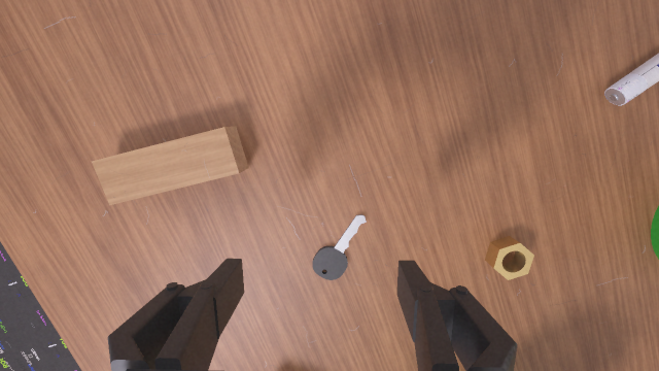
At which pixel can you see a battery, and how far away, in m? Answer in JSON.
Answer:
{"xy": [634, 82], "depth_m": 0.189}

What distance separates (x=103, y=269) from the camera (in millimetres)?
237

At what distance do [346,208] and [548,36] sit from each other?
0.176m

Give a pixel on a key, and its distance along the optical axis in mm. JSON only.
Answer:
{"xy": [336, 254], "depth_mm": 228}

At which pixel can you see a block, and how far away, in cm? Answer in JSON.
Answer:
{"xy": [171, 165], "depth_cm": 19.6}

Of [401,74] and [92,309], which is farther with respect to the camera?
[92,309]

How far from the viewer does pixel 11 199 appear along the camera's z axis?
22.6cm

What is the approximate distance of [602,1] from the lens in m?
0.191

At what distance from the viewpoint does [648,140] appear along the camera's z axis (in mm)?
209

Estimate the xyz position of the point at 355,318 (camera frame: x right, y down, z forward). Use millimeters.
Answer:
(21, 108, 243)

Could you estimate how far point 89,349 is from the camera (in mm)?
254

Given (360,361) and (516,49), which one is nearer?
(516,49)

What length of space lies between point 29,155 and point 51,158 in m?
0.016

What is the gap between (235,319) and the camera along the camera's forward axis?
0.245m

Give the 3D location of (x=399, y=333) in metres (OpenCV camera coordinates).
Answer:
(0.057, 0.121, 0.245)

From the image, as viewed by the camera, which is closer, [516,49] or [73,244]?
[516,49]

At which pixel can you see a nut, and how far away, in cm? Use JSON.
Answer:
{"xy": [515, 264], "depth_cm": 22.4}

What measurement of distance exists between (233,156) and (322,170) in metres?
0.063

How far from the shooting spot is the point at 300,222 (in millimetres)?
226

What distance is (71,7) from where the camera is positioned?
0.646ft

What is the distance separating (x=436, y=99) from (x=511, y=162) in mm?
71
